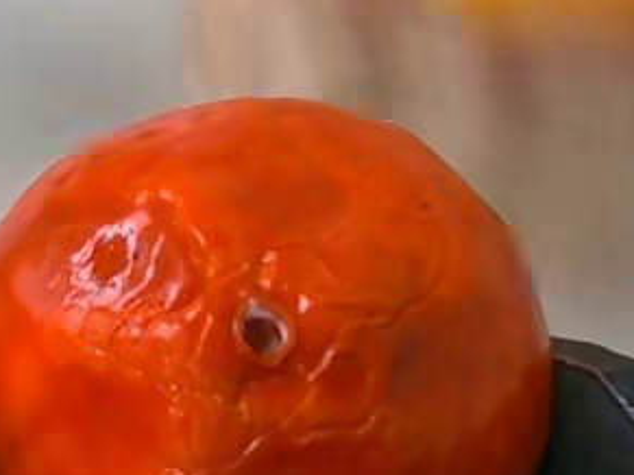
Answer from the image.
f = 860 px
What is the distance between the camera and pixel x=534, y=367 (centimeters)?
About 8.4 centimeters from the camera.
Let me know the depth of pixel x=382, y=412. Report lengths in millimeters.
The camera is 70 millimeters from pixel x=382, y=412.
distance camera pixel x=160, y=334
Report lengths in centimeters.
The depth is 6.8 centimeters.
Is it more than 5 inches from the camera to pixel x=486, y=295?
No
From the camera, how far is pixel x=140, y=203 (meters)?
Around 0.074 meters.
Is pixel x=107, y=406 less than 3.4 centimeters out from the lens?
No
